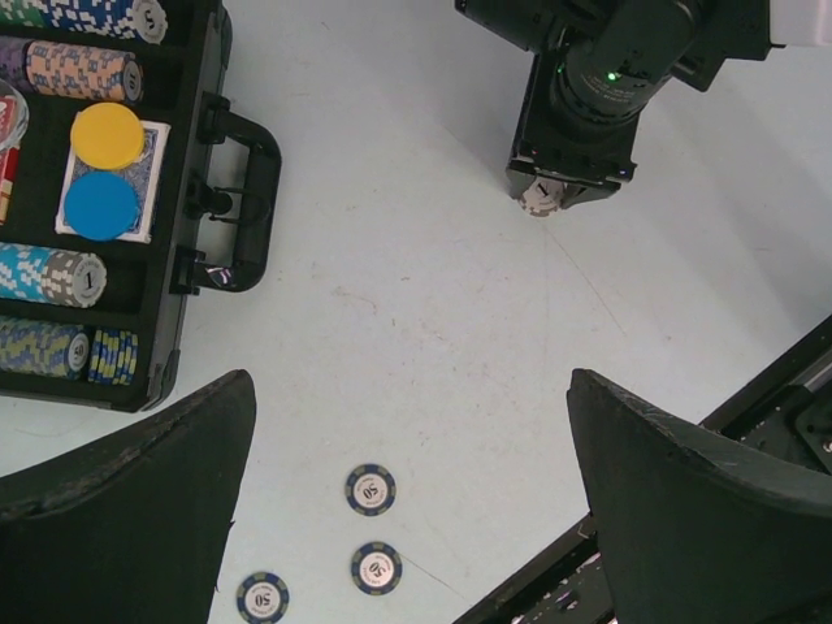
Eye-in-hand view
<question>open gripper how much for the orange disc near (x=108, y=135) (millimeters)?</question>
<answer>Approximately 51 millimeters</answer>
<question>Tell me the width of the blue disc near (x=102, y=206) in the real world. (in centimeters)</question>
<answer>Approximately 5.1 centimeters</answer>
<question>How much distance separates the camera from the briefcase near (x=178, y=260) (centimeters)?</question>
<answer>Approximately 40.8 centimeters</answer>
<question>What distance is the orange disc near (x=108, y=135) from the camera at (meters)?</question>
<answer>Approximately 0.401 meters</answer>
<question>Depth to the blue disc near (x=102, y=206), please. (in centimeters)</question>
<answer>Approximately 39.6 centimeters</answer>
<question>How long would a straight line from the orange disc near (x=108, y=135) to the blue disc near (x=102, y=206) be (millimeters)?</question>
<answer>Approximately 52 millimeters</answer>
